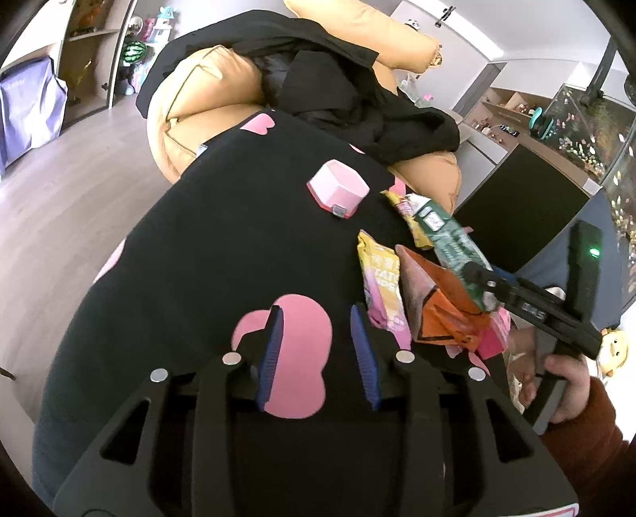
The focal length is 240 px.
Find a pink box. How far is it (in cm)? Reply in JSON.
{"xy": [338, 191], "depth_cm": 25.2}
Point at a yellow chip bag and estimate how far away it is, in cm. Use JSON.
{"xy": [379, 275], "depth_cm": 21.8}
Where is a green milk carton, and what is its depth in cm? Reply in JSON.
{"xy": [445, 234], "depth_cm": 24.3}
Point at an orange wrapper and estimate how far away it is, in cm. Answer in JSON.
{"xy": [441, 306], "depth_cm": 21.2}
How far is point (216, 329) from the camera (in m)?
0.131
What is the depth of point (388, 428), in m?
0.144
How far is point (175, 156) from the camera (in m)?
0.339
